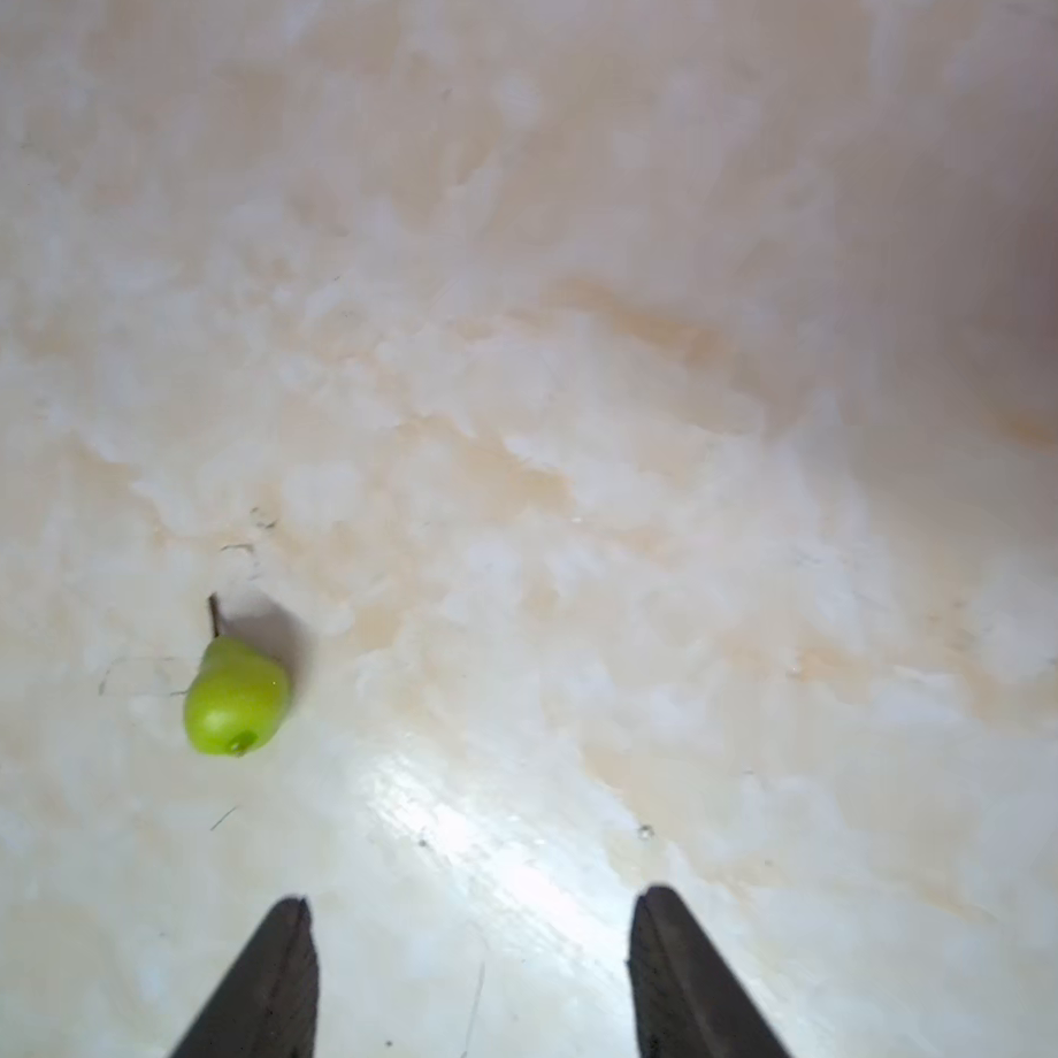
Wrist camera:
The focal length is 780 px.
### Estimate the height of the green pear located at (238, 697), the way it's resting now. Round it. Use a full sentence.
The green pear located at (238, 697) stands 0.03 meters high.

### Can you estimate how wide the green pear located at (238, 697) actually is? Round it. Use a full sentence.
In reality, the green pear located at (238, 697) is 0.03 meters wide.

